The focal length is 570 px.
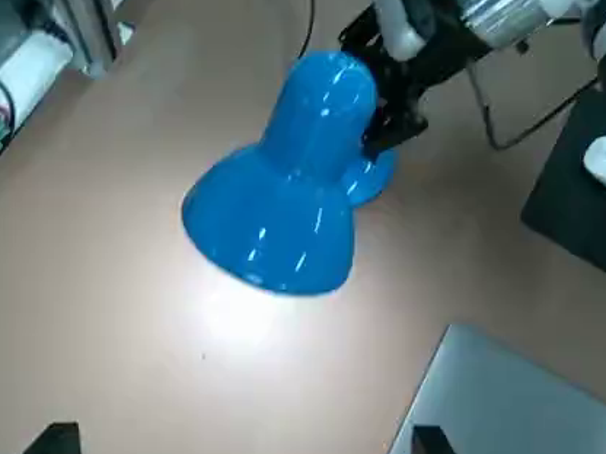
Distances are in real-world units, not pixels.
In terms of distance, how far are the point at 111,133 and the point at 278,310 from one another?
26.6cm

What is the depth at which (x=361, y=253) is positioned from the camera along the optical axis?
0.616 meters

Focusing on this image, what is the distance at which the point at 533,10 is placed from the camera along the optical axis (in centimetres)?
42.8

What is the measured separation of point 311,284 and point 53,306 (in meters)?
0.350

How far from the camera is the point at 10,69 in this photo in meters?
0.618

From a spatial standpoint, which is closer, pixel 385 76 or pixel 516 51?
pixel 385 76

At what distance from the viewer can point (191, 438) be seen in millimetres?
543

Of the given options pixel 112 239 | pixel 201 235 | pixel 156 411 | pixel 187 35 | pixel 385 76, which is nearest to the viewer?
pixel 201 235

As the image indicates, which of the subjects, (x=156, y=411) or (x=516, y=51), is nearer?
(x=156, y=411)

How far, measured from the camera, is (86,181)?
0.595m

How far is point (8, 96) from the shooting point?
60.7 cm

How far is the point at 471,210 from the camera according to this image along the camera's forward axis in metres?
0.646

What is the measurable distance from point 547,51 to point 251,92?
14.63 inches

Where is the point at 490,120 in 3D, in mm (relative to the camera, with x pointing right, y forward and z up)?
(220, 679, 126)

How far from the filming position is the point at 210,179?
34.4cm

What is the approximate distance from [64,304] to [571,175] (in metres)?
0.583

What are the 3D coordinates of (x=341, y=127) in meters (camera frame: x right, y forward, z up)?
(0.021, 0.311, 0.054)
